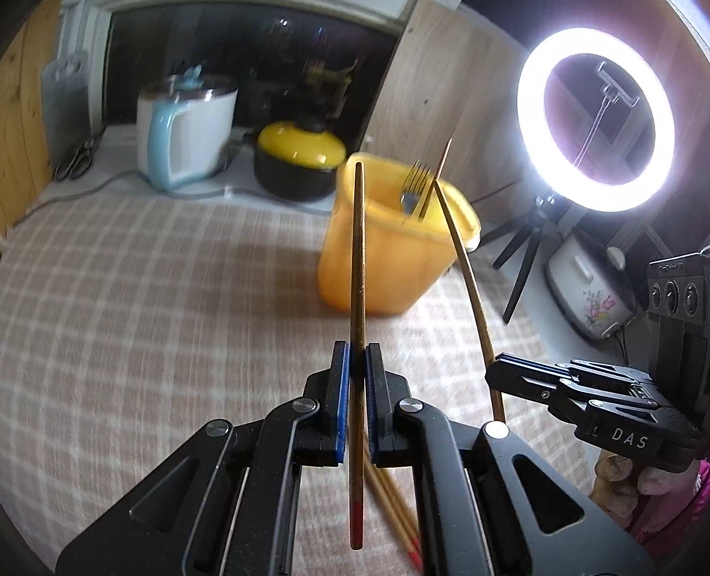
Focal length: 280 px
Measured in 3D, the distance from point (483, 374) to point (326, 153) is 37.4 centimeters.
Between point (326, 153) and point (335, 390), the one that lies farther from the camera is point (326, 153).
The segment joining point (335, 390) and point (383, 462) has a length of 2.8 centimeters.
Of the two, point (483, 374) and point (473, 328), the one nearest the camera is point (483, 374).
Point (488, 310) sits 40.7 centimeters from the camera.
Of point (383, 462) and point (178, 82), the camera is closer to point (383, 462).
